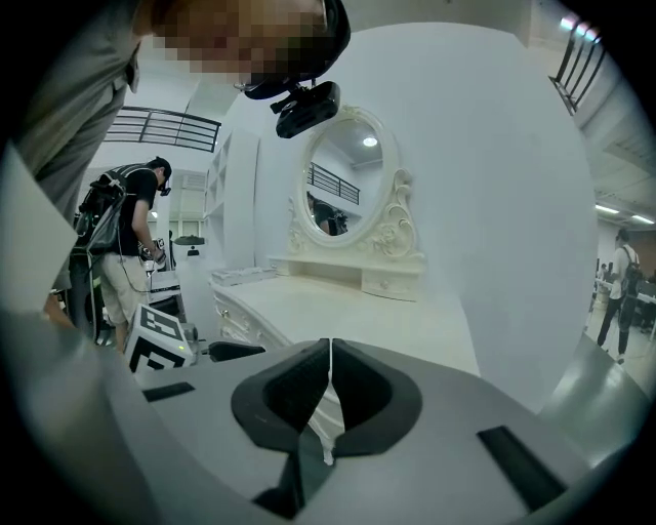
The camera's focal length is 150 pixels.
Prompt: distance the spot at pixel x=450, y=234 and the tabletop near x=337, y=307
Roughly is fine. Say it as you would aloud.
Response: seventeen inches

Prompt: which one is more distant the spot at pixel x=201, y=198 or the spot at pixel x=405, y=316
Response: the spot at pixel x=201, y=198

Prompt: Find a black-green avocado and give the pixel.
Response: no black-green avocado in view

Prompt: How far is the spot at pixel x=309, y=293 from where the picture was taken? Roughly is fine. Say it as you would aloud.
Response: nineteen inches

